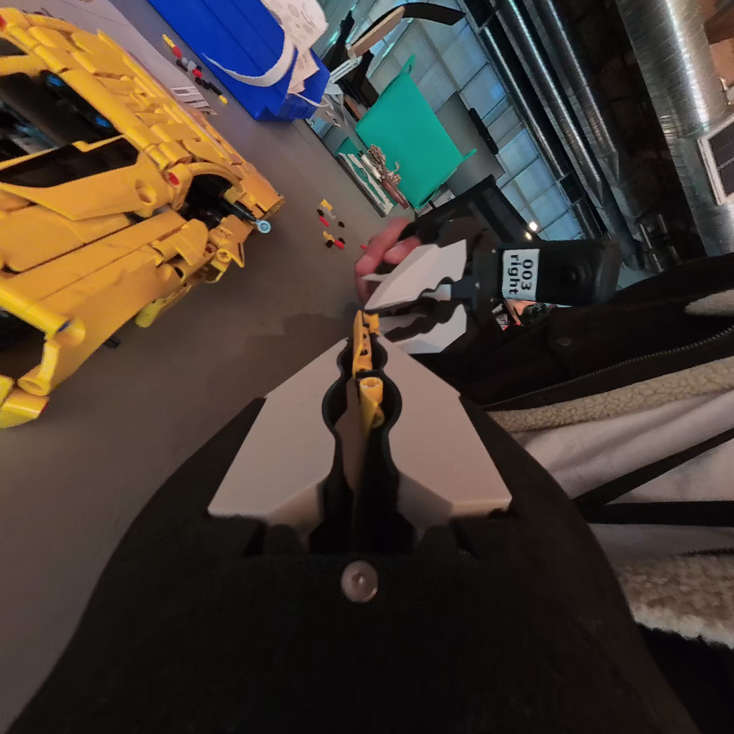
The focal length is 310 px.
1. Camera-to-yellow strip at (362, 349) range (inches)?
4.6
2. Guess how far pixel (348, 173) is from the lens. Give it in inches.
27.7
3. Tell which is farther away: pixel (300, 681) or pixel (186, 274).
pixel (186, 274)
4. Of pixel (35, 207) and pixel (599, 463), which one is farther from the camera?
pixel (599, 463)
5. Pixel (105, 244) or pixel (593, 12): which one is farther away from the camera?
pixel (593, 12)
